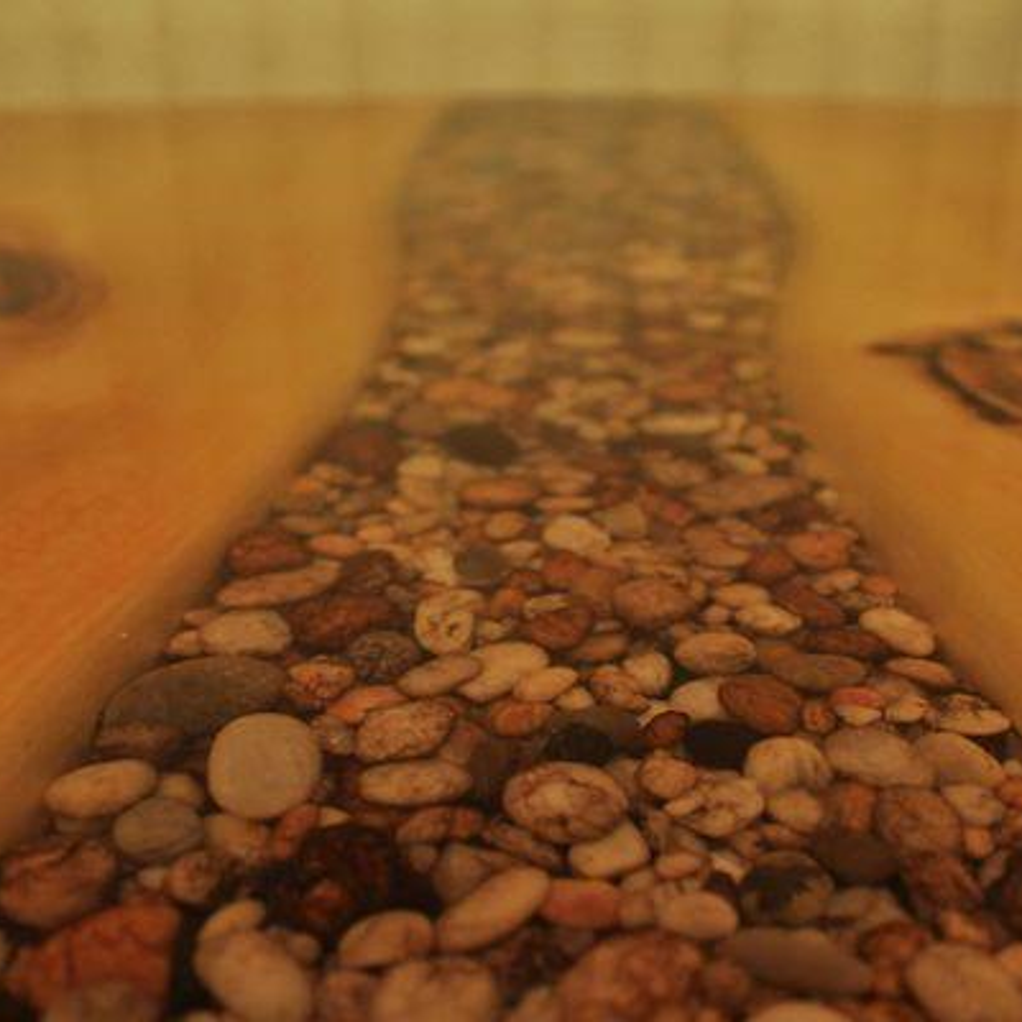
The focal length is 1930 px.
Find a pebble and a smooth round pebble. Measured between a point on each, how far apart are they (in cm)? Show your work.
Pebble: at (198, 693), depth: about 30.5 cm
Smooth round pebble: at (264, 765), depth: about 29.0 cm
Offset across the image: about 1.6 cm
Depth offset = 30.5 - 29.0 = 1.5 cm
Straight-line distance = sqrt(offset across the image^2 + depth offset^2) = sqrt(1.6^2 + 1.5^2) = 2.2 cm
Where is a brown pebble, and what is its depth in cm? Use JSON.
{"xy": [100, 954], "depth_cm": 25.8}
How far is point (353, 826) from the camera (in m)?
0.28
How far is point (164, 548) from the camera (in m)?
0.35
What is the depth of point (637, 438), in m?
0.40
